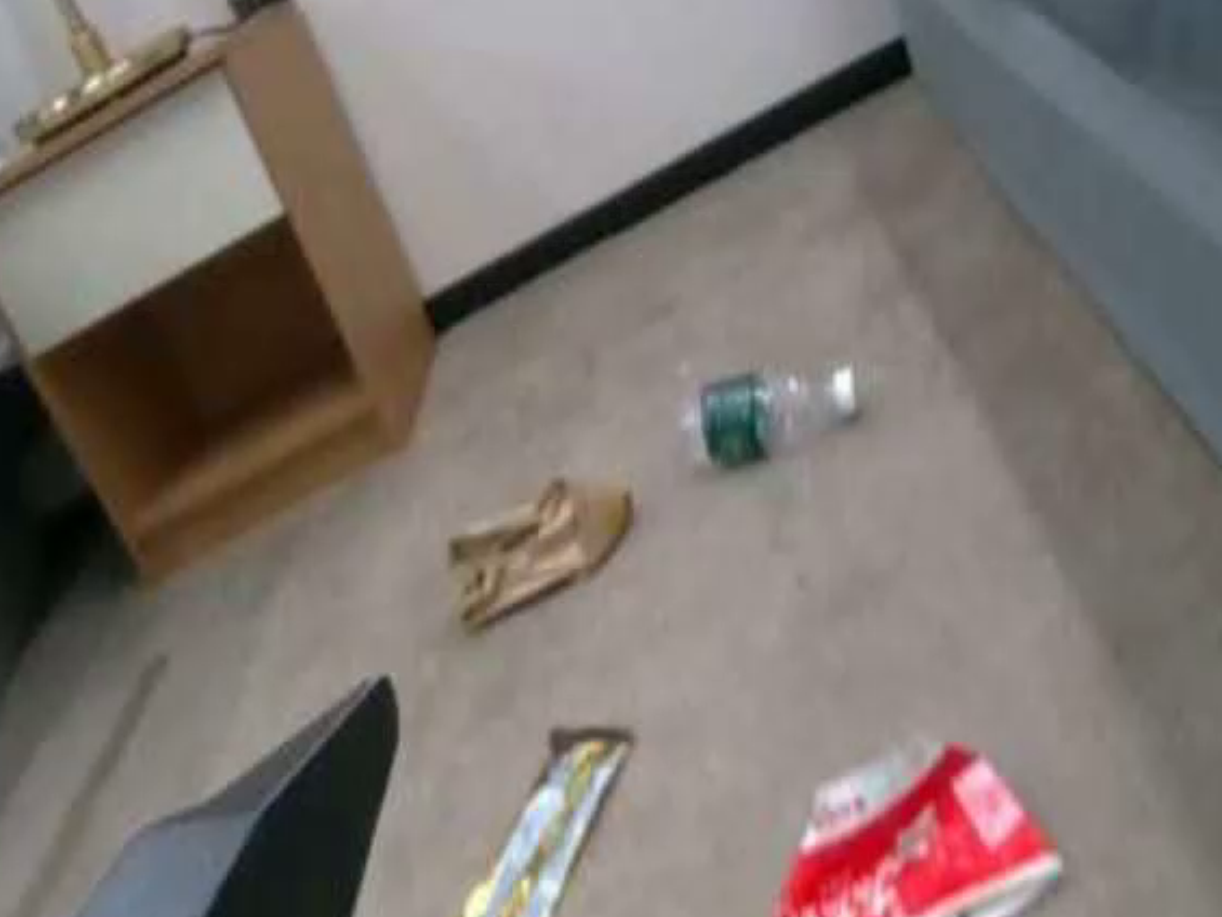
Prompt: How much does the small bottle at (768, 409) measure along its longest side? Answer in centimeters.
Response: around 16.7 cm

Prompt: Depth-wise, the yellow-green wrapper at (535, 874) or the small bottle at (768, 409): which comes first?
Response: the yellow-green wrapper

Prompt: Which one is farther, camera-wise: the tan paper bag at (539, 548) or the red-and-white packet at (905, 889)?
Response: the tan paper bag

